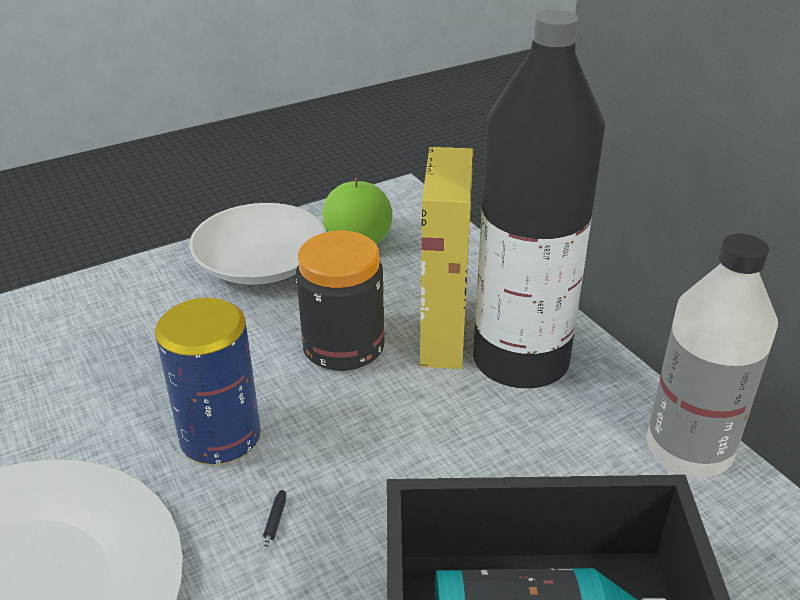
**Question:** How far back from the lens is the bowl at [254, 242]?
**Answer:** It's roughly 94.5 cm from the lens.

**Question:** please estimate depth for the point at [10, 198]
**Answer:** Maybe 246.5 cm.

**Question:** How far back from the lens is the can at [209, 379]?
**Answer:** 63.9 cm.

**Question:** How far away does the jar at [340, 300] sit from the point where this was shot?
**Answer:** 73.0 cm.

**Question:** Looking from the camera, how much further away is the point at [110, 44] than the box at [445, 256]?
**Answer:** That's about 184.4 cm.

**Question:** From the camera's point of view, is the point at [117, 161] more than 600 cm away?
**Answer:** No

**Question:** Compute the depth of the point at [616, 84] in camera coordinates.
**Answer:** Close to 106.6 cm.

